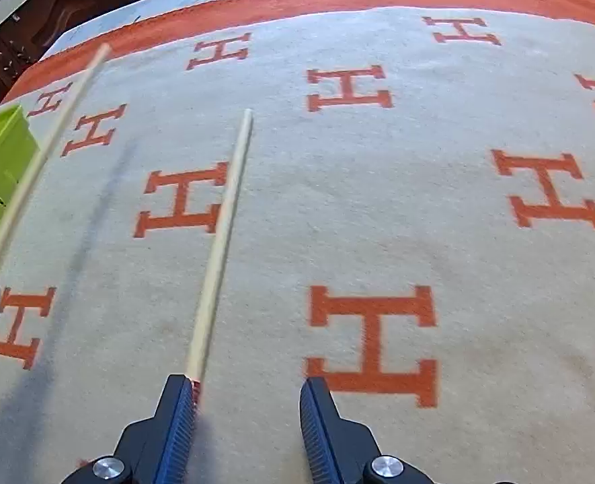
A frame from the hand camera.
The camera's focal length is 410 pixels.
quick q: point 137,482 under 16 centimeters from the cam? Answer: yes
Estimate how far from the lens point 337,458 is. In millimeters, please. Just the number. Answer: 79
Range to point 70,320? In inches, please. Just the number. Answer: 7
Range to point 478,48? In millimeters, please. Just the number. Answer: 231
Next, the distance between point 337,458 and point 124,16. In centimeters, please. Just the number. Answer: 51
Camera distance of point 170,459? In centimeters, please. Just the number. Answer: 8
